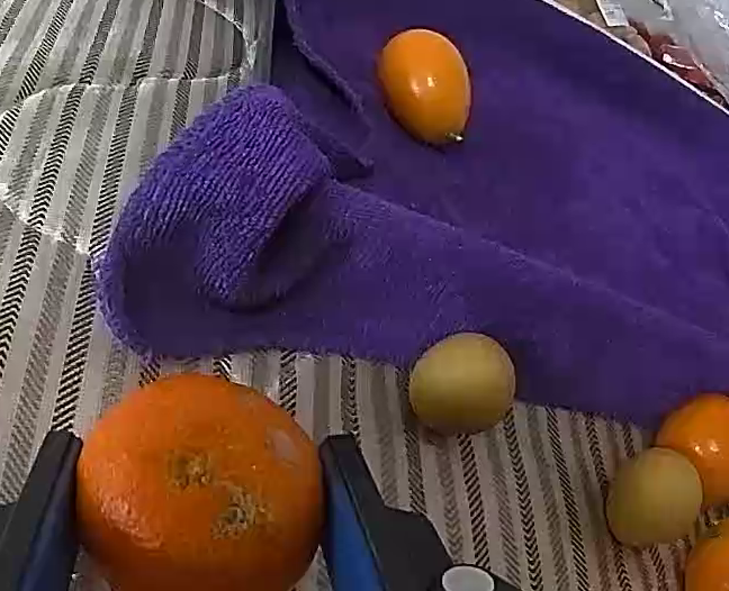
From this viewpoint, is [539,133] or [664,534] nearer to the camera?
[664,534]

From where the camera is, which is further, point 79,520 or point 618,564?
point 618,564

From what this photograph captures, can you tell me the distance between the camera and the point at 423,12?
0.961 ft

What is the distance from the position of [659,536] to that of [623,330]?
0.177 feet

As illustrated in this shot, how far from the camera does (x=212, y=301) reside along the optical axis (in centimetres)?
14.1

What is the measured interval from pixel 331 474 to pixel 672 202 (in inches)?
10.08

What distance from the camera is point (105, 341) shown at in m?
0.14

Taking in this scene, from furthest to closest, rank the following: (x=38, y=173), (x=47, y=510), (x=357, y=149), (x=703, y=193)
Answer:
(x=703, y=193)
(x=357, y=149)
(x=38, y=173)
(x=47, y=510)

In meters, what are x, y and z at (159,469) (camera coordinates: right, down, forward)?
(-0.029, 0.026, 0.096)

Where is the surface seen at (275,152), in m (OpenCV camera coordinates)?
(-0.017, -0.028, 0.134)

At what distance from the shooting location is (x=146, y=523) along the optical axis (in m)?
0.09

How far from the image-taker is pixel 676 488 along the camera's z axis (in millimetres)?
161

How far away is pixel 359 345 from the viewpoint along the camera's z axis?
164 mm

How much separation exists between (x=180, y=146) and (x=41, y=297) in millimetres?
45

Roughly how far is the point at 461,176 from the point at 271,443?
0.489 feet

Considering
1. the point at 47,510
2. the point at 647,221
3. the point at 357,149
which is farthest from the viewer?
the point at 647,221

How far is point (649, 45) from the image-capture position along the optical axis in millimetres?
417

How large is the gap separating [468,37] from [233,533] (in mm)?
266

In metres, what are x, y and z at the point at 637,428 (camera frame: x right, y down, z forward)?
(0.086, 0.041, 0.202)

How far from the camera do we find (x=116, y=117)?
0.18 meters

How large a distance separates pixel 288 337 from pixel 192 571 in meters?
0.07

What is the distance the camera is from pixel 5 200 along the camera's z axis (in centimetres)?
15.0

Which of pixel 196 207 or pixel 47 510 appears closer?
pixel 47 510
